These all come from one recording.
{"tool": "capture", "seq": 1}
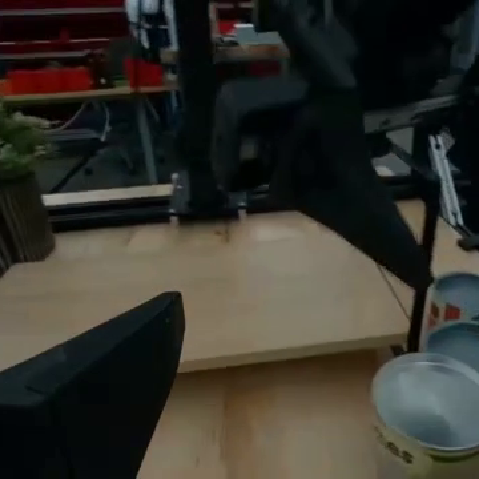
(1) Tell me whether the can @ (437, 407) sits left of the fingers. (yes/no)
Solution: no
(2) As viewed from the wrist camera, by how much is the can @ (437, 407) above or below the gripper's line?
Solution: 0.109m down
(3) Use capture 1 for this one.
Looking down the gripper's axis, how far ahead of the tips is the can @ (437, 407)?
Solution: 0.094m
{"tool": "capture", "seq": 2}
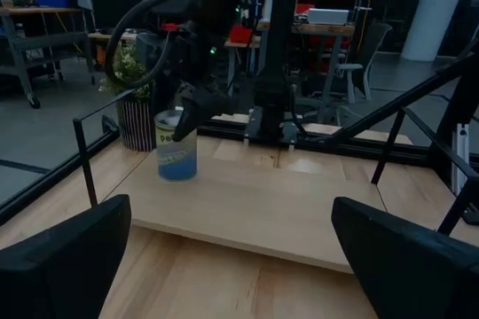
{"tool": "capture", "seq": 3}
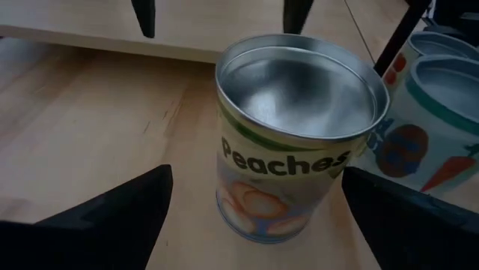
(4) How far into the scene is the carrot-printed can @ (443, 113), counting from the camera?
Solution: 0.115m
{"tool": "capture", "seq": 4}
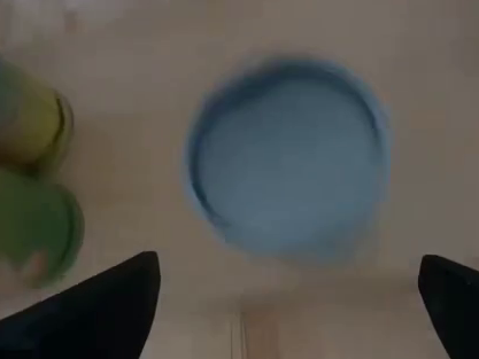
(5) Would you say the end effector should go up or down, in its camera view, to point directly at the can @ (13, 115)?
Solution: up
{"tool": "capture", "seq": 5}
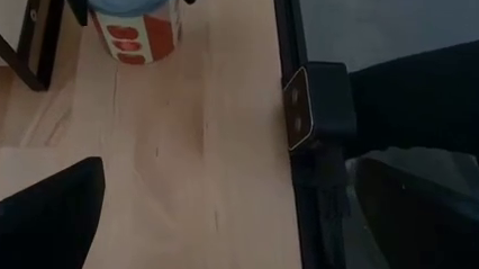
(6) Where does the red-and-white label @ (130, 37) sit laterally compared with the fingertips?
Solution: 0.059m left
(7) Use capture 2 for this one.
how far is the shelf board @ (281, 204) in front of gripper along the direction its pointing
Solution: 0.284m
